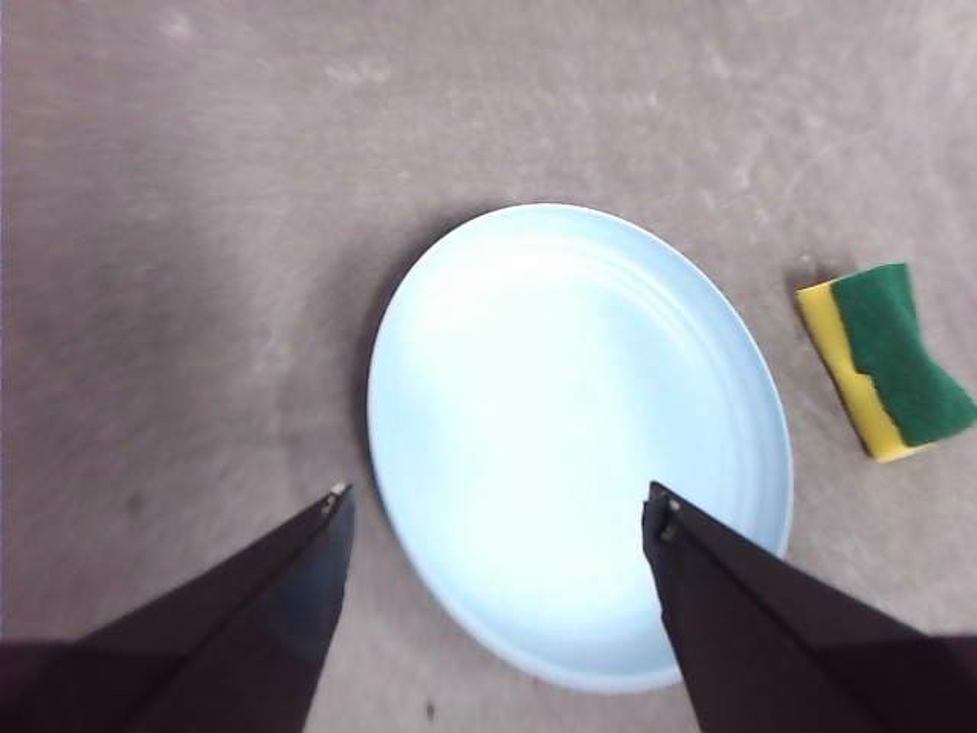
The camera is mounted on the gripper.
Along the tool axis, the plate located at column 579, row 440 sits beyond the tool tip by 166 mm.
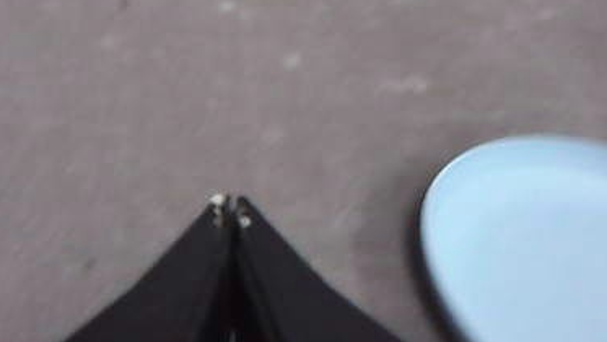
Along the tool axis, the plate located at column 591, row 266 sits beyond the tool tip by 199 mm.
